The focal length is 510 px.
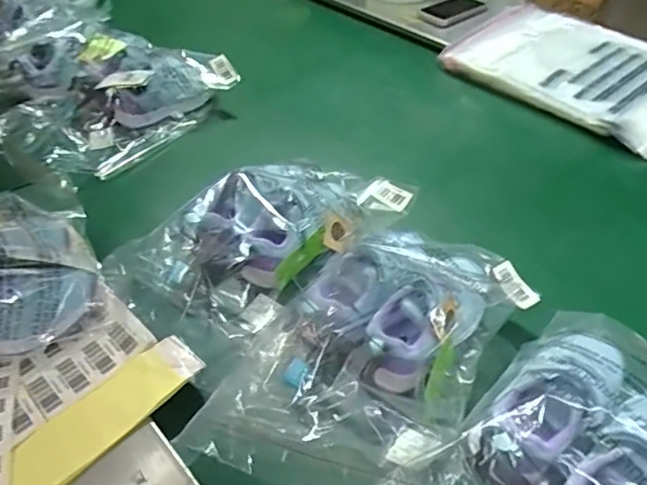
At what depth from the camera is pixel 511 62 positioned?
33.99 inches

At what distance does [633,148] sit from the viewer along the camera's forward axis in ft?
2.37

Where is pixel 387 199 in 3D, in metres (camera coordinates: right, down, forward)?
(0.074, -0.049, 0.589)

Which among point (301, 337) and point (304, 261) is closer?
point (301, 337)

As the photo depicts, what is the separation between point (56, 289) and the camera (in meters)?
0.46

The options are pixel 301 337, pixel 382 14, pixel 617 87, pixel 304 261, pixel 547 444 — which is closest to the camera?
pixel 547 444

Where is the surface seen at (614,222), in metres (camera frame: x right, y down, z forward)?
(0.386, -0.027, 0.682)

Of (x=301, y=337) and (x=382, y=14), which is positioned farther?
(x=382, y=14)

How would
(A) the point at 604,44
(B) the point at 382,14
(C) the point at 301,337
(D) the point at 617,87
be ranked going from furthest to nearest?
1. (B) the point at 382,14
2. (A) the point at 604,44
3. (D) the point at 617,87
4. (C) the point at 301,337

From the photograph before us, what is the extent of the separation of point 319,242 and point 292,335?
12.7 cm

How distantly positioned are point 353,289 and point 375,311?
1.16 inches

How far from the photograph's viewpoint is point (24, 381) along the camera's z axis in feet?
1.47

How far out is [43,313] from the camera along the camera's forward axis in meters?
0.45

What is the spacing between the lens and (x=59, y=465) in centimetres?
40.1

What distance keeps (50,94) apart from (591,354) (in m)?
0.85

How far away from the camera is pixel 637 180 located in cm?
71.1

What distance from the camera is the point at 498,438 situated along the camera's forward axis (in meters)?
0.39

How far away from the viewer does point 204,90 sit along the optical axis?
0.80m

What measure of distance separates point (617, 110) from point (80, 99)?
0.82m

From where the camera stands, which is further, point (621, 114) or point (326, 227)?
point (621, 114)

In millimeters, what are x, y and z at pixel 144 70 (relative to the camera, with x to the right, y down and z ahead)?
(-276, -264, 783)

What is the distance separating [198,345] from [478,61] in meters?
0.68

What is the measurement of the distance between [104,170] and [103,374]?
36.0cm
